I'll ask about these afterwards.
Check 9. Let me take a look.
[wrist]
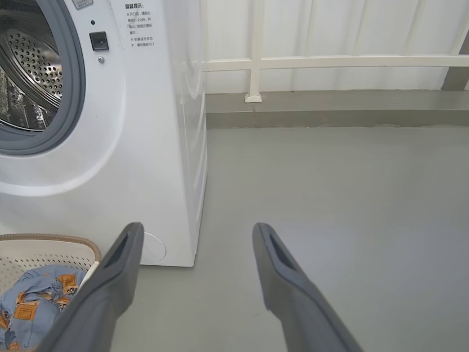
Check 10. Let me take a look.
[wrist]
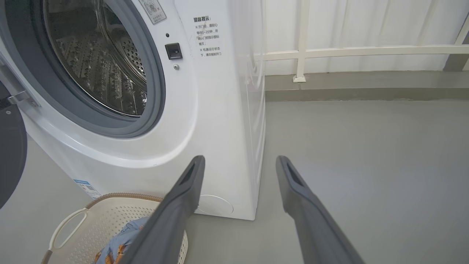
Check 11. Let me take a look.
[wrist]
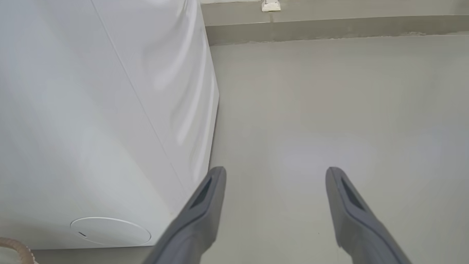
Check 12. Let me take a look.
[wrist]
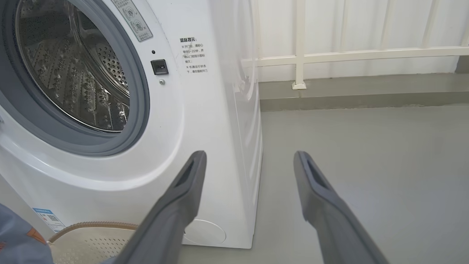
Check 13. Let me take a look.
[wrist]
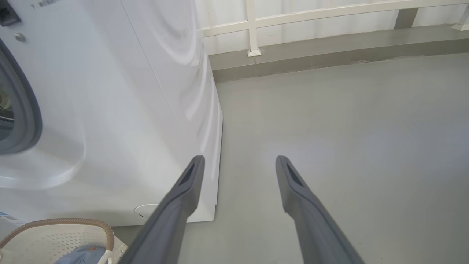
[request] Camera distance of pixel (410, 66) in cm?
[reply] 77.2 cm
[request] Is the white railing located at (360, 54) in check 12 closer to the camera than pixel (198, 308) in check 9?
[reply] no
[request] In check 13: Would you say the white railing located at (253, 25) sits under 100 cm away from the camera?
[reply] yes
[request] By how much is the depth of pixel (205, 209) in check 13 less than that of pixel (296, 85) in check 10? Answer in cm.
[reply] 61.3 cm
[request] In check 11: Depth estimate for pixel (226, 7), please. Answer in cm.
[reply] 96.7 cm
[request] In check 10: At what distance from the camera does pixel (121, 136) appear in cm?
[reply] 39.8 cm
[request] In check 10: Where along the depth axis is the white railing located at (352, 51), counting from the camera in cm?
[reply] 87.7 cm
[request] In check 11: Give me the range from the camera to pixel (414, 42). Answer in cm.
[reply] 78.9 cm
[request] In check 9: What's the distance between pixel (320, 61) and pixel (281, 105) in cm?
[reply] 20.5 cm
